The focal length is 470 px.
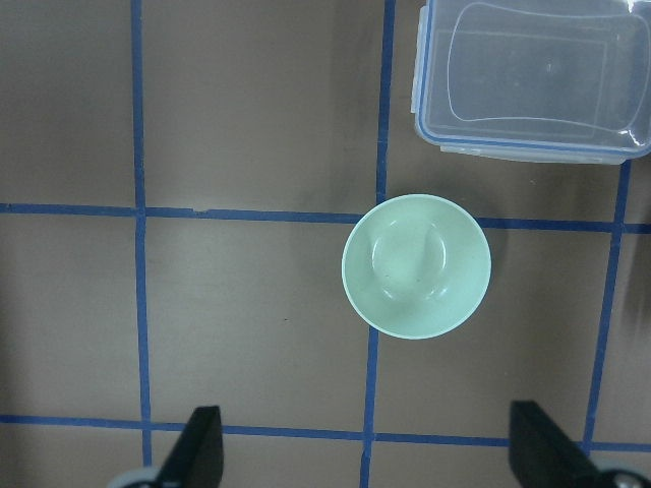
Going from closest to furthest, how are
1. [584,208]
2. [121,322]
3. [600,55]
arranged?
[600,55], [584,208], [121,322]

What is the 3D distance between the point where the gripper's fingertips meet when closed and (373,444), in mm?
398

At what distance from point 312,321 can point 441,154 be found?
0.714ft

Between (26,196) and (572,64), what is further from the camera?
(26,196)

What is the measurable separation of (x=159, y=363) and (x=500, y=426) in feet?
1.241

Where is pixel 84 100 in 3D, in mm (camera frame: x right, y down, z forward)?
(-245, -140, 466)

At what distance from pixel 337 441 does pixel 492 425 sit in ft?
0.561

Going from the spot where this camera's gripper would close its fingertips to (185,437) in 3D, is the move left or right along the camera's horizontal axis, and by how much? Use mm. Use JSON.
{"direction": "left", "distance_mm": 50}

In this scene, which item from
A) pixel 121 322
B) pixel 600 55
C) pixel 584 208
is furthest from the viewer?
pixel 121 322

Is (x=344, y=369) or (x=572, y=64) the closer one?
(x=572, y=64)

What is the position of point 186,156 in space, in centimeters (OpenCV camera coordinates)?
(-14.6, -8.5, 47.2)

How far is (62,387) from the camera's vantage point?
51.8 centimetres

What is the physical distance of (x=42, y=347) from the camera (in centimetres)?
51.1

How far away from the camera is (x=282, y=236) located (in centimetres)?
48.4

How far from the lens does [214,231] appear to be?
0.484 metres

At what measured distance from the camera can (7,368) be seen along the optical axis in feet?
1.694

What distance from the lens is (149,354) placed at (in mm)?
509

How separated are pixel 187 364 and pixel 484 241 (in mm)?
334

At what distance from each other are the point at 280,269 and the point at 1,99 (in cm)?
32.8

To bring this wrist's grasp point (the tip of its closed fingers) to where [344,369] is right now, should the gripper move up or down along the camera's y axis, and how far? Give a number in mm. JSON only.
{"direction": "down", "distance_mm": 79}

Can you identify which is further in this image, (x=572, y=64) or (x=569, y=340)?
(x=569, y=340)

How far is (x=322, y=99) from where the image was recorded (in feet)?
1.510

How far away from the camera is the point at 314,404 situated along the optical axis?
51.3 cm

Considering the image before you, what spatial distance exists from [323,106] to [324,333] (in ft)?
0.769

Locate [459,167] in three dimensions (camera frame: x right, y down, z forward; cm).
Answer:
(12.7, -7.3, 46.8)

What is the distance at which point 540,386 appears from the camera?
50.3 centimetres

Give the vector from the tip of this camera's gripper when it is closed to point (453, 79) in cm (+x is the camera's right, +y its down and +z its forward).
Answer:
(9.1, -19.5, 23.5)
